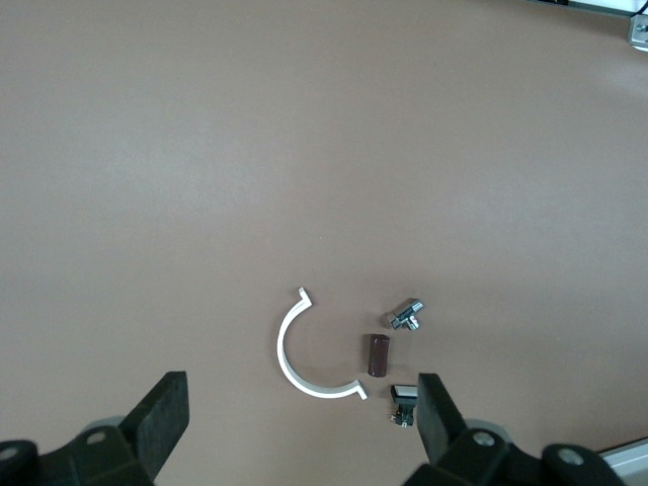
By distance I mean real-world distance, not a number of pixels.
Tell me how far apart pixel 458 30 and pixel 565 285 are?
0.440m

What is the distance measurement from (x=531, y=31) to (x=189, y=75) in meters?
0.529

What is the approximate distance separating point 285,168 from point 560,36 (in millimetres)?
477

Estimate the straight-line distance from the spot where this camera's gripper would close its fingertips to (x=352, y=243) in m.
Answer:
0.458

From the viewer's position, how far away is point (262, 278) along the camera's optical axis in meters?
0.612

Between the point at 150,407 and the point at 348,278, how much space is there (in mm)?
504

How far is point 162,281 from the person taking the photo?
60.5 cm

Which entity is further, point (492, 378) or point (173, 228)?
point (492, 378)

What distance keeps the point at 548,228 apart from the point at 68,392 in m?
0.806

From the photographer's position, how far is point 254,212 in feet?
1.981

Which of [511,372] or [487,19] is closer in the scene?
[487,19]

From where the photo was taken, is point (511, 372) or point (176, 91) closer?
point (176, 91)

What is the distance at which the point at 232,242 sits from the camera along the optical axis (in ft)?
1.987

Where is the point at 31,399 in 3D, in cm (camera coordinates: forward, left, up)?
(60.8, 46.2, -23.8)

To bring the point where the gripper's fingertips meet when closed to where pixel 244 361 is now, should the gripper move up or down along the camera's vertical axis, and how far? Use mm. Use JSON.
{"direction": "down", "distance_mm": 119}

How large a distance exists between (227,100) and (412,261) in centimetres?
37.7

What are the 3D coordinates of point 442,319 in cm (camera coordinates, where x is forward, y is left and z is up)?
(63.1, -18.6, -11.6)

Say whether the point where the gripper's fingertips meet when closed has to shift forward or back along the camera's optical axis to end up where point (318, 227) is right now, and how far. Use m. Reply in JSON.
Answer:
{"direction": "forward", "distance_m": 0.446}

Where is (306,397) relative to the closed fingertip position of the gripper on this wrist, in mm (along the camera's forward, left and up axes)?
(465, 23, -179)

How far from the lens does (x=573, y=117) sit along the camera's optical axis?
2.029 feet

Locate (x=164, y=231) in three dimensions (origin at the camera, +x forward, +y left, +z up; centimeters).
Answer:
(59.9, 24.9, 2.5)

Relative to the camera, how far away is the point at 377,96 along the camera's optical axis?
1.969ft

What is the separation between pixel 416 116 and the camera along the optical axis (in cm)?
60.5

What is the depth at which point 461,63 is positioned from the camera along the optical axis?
60.3 centimetres

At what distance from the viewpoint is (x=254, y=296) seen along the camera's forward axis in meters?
0.613
